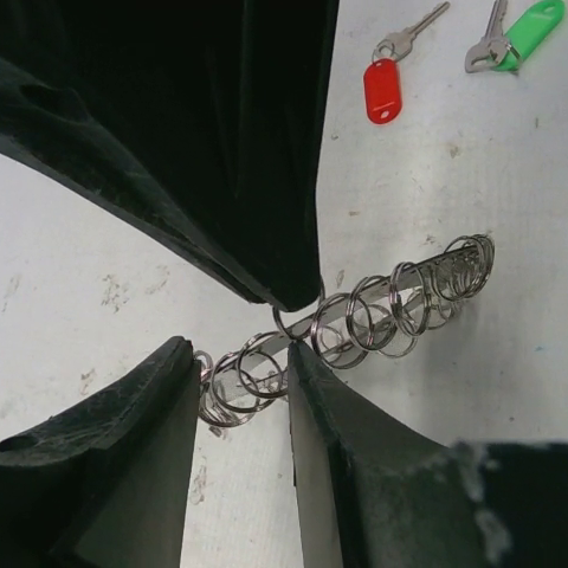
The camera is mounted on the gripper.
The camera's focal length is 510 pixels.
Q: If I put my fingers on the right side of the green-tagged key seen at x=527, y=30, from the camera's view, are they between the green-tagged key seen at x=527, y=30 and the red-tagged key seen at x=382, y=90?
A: No
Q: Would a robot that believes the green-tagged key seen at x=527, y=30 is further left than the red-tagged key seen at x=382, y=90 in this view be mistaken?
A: Yes
